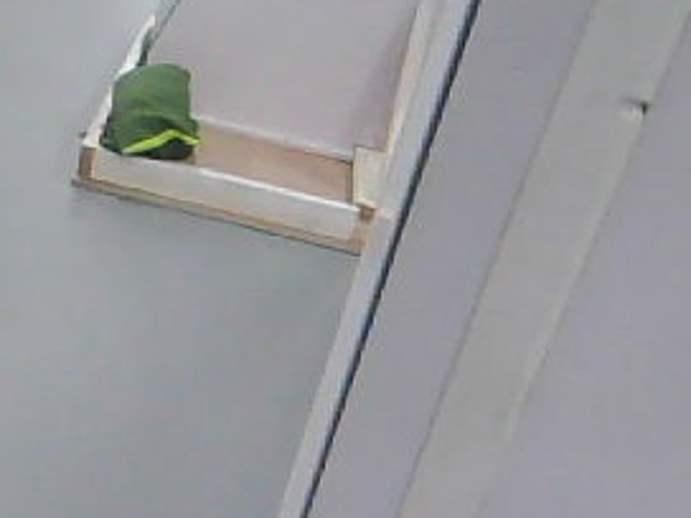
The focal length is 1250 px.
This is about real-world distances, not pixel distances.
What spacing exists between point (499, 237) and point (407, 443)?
3.35 inches

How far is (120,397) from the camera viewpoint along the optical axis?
2.00 meters

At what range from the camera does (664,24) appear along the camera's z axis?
0.41 m

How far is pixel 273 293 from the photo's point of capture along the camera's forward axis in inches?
96.79

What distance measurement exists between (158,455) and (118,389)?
17.2 cm

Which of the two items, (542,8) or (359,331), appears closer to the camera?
(542,8)

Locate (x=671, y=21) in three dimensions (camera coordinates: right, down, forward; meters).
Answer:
(0.099, -0.073, 0.407)

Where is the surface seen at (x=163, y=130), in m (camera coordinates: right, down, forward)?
(-0.384, -0.273, 2.669)

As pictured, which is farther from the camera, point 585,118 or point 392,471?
point 392,471

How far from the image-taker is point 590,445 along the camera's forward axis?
47.6cm

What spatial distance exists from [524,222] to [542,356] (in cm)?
5.4

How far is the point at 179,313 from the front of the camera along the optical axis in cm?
229.2

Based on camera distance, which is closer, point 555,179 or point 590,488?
point 555,179

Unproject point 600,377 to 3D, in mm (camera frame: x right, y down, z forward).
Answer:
(91, 43, 463)

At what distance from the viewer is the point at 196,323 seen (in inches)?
89.43

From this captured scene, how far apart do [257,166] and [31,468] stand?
4.322 ft

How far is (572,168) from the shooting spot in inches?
16.76

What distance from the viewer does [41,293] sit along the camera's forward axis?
7.294 feet

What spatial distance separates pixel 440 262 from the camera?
1.417 ft

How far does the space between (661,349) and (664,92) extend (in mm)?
94

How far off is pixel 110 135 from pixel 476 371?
2.31 meters
